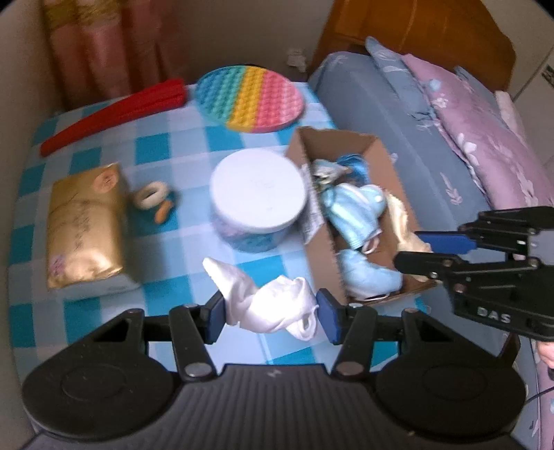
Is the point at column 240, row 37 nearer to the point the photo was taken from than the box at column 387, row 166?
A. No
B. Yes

A.

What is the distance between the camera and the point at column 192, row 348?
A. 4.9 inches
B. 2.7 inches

B.

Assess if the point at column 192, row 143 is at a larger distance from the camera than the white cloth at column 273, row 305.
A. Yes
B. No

A.

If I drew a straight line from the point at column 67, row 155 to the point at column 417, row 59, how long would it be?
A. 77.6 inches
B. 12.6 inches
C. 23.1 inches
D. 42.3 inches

D.

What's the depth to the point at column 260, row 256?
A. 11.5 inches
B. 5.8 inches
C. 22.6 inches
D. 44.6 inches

A.

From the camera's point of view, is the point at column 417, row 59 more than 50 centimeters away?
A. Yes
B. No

A.

